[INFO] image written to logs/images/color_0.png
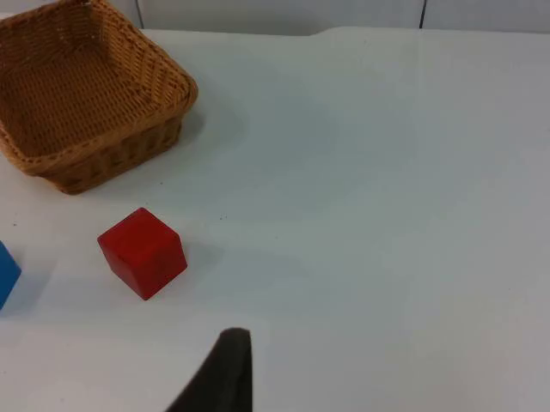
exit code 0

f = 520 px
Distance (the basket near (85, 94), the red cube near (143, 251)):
30 cm
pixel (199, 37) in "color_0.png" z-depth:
72 cm
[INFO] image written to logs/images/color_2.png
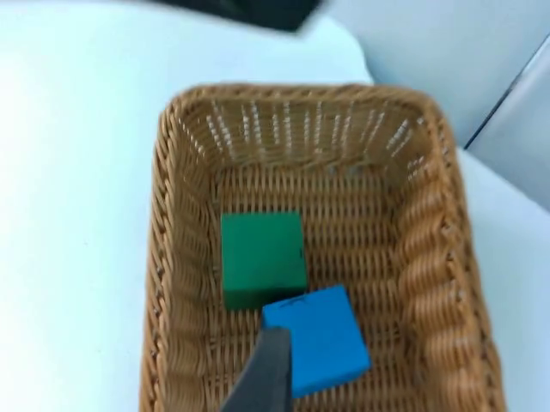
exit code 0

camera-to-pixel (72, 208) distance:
38 cm
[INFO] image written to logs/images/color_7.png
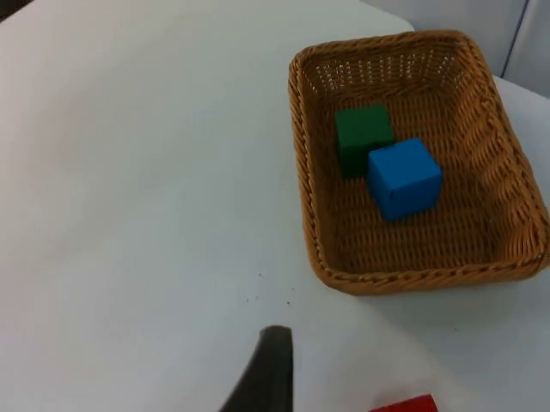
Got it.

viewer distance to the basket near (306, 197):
46 cm
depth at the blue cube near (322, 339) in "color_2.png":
30 cm
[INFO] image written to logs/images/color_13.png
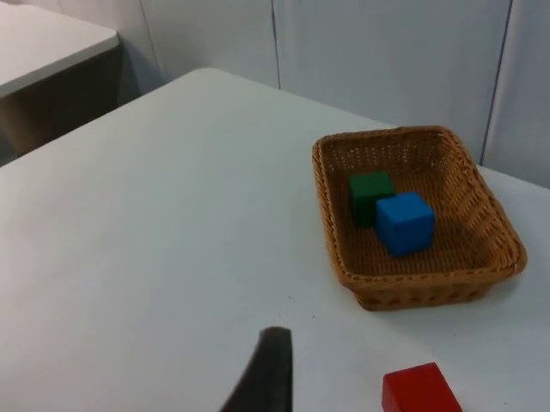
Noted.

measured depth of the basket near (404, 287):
52 cm
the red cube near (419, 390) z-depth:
44 cm
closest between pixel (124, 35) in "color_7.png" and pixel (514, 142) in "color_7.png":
pixel (514, 142) in "color_7.png"
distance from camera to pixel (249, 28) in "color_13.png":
96 cm
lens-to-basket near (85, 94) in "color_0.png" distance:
63 cm
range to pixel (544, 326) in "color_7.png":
45 cm
